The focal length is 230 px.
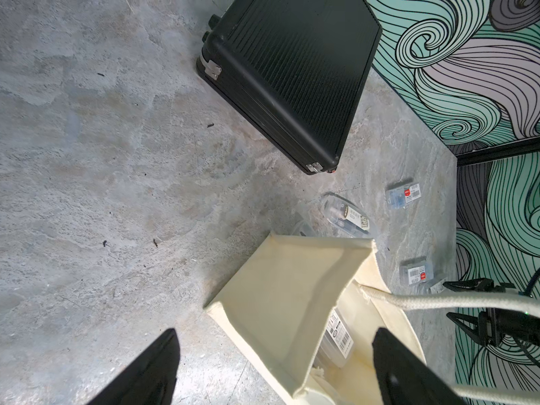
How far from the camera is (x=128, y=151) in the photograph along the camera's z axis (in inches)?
9.28

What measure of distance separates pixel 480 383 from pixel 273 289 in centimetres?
83.8

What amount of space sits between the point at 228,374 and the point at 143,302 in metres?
0.130

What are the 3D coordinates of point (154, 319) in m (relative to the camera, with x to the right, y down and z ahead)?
(-0.118, 0.111, 0.232)

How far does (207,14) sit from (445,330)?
848mm

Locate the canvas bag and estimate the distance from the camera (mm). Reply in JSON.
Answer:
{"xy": [281, 287], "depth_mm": 213}

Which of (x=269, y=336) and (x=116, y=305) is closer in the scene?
(x=269, y=336)

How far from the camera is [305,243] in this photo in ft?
0.794

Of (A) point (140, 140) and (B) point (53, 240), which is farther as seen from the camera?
(A) point (140, 140)

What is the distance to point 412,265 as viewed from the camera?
51.2 cm

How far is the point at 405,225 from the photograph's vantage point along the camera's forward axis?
528mm

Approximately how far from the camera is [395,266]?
19.27 inches

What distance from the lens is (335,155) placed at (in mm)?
308

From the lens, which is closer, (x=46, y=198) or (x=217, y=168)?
(x=46, y=198)

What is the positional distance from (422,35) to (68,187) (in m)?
0.646

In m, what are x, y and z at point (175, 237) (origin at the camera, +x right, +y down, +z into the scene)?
(-0.103, 0.037, 0.251)

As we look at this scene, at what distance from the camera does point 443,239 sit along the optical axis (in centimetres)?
64.6

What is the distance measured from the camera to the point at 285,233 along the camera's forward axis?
1.086ft
